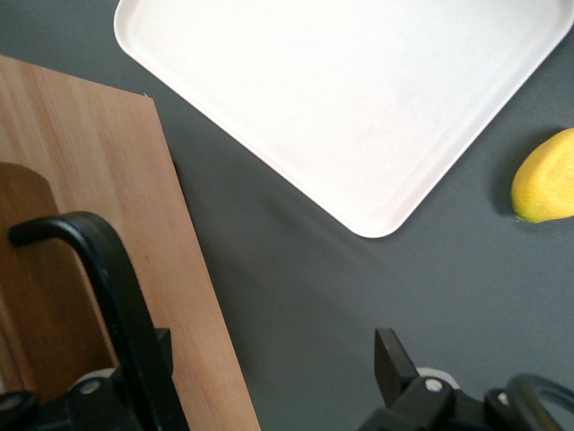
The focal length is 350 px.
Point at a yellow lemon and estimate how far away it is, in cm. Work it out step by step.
Location: (543, 184)
Opposite edges: (542, 144), (542, 221)
Size in pixels = 221 − 144 = 77 px
Actual size ≈ 6.4 cm
Distance = focal length × actual size / size in pixels = 350 × 6.4 / 77 = 29.1 cm
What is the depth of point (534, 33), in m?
0.291
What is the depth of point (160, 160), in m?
0.234
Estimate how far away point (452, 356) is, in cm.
35.6
